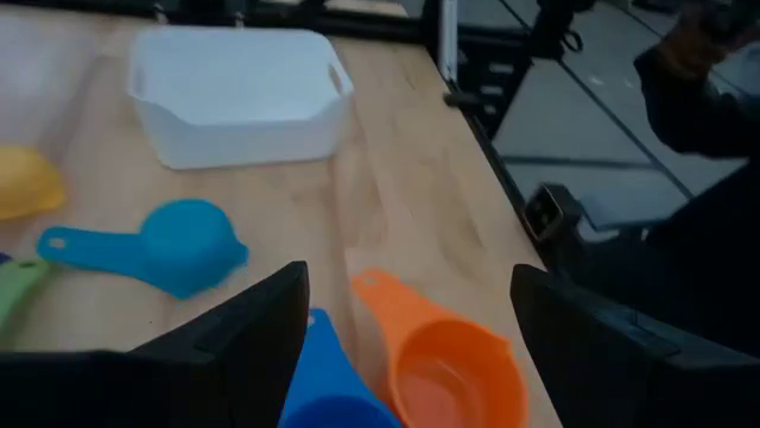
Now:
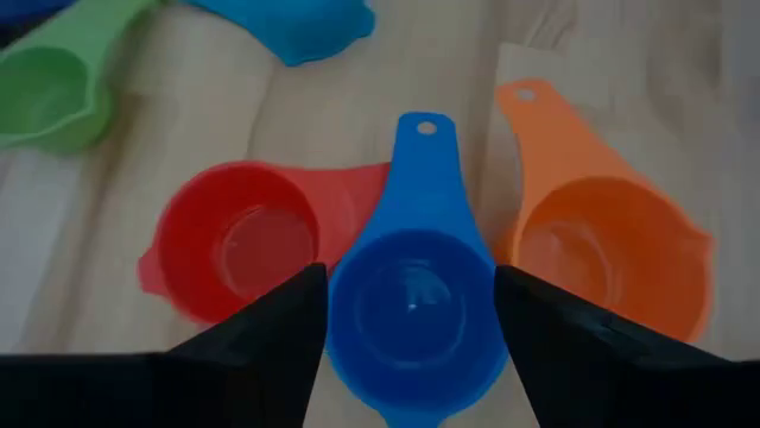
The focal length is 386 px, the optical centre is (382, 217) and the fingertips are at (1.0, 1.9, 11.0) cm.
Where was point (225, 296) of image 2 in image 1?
out of view
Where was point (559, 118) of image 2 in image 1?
[395, 292]
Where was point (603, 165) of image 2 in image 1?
[430, 315]
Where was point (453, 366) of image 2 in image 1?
out of view
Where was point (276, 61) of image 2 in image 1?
[169, 297]
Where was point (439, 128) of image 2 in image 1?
[318, 320]
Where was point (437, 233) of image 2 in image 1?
[336, 398]
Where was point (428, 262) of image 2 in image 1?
[338, 423]
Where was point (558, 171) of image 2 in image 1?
[405, 328]
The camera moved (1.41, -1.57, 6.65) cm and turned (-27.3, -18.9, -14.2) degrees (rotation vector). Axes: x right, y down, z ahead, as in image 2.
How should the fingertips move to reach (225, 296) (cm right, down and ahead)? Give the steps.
In image 1: out of view, so can't triangulate
Depth ~ 18.4 cm
Right of the camera = (x - centre x) * depth / focal length = (225 - 382) * 18.4 / 386 = -7.5 cm
Down from the camera = (y - centre y) * depth / focal length = (296 - 217) * 18.4 / 386 = 3.8 cm
Offset = (right, down, depth) - fingertips = (-7.5, 3.8, 18.4) - (1.0, 1.9, 11.0) = (-8.5, 1.9, 7.4) cm
Is that point where the fingertips would close? no
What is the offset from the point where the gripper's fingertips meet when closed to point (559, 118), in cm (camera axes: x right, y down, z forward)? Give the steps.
In image 1: (395, 292)
Lens distortion: small, but there's too little parallax to triangulate reliably
Depth ~ 17.9 cm
Right of the camera = (x - centre x) * depth / focal length = (559 - 382) * 17.9 / 386 = 8.2 cm
Down from the camera = (y - centre y) * depth / focal length = (118 - 217) * 17.9 / 386 = -4.6 cm
Offset = (right, down, depth) - fingertips = (8.2, -4.6, 17.9) - (1.0, 1.9, 11.0) = (7.2, -6.5, 6.9) cm
Is that point where the fingertips would close? no
